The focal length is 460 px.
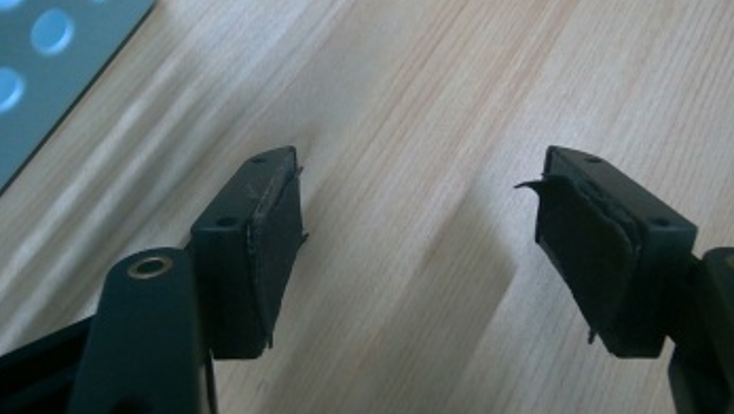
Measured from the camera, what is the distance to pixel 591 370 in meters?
0.112

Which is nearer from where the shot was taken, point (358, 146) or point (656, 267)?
point (656, 267)

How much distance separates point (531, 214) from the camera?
0.118m

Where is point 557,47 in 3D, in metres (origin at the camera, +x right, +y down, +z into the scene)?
(0.055, -0.046, 0.129)

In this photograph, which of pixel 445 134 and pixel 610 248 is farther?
pixel 445 134

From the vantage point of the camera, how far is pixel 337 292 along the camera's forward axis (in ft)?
0.363

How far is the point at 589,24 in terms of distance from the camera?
0.430 ft

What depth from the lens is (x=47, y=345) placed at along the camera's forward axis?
67 mm

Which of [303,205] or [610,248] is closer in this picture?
[610,248]

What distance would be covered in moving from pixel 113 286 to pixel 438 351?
72 millimetres

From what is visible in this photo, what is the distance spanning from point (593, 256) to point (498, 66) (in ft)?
0.217

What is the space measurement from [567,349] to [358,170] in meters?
0.069

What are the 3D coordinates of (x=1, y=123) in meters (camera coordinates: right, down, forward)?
(-0.073, -0.017, 0.095)

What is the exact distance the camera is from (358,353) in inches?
4.27

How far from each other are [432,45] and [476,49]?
0.042 ft

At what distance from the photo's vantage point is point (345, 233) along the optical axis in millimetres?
113

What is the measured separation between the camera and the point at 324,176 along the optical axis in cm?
11.6

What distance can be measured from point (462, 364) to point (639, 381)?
0.046 metres

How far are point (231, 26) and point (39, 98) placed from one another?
0.047 meters

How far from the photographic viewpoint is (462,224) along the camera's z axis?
0.381 ft

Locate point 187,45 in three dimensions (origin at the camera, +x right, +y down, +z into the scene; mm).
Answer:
(-46, -42, 119)
